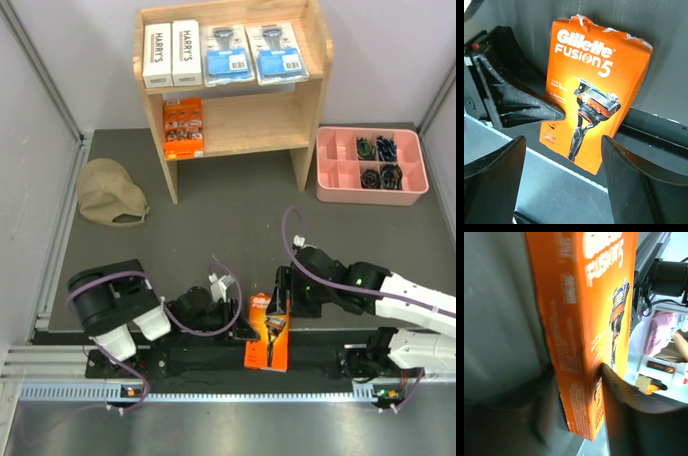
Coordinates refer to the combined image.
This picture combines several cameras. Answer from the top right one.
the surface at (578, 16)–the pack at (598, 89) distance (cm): 7.3
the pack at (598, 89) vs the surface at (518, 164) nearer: surface at (518, 164)
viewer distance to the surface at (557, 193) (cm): 38.4
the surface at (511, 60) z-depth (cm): 22.6
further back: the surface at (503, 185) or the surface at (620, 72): surface at (620, 72)
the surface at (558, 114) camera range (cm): 22.4
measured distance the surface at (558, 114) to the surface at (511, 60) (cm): 9.1
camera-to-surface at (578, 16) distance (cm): 17.7
